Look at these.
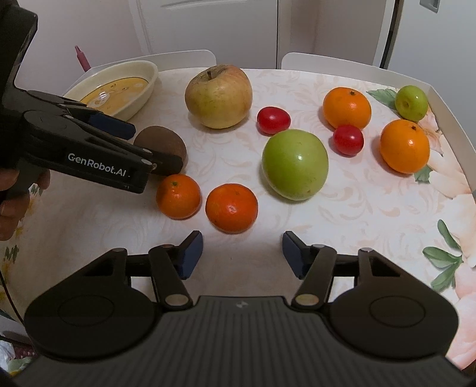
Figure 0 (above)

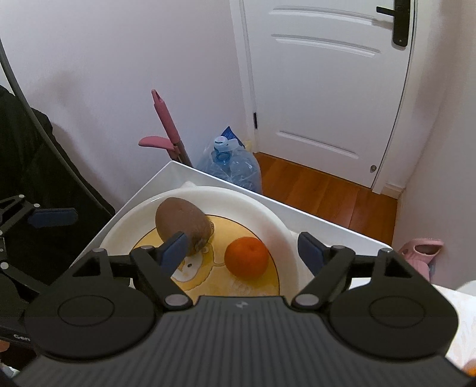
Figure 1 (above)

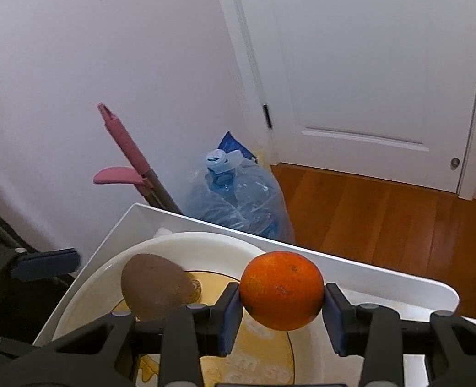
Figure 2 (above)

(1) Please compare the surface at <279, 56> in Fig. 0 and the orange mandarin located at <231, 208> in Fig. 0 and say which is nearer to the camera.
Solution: orange mandarin located at <231, 208> in Fig. 0
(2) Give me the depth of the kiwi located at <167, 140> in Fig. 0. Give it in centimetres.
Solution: 19.3
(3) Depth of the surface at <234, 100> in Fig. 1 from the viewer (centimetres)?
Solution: 115.1
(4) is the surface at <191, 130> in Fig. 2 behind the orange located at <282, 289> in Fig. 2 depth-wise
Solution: yes
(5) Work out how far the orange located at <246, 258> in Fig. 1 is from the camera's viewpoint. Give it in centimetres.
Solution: 17.6
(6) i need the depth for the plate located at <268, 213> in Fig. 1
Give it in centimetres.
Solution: 20.5
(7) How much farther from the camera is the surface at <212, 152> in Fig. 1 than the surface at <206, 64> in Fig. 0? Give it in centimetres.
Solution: 55.5
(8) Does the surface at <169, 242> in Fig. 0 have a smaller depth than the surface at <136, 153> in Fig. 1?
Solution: yes
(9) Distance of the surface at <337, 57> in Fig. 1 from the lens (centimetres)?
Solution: 78.1
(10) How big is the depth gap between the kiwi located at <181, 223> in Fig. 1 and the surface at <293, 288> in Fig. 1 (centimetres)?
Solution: 4.0
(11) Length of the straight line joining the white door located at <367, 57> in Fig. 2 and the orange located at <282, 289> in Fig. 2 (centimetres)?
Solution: 102.0
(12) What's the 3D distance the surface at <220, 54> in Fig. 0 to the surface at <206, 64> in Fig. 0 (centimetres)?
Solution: 96.7
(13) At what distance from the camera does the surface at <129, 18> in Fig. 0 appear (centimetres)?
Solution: 89.9
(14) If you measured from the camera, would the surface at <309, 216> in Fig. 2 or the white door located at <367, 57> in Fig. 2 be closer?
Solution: white door located at <367, 57> in Fig. 2
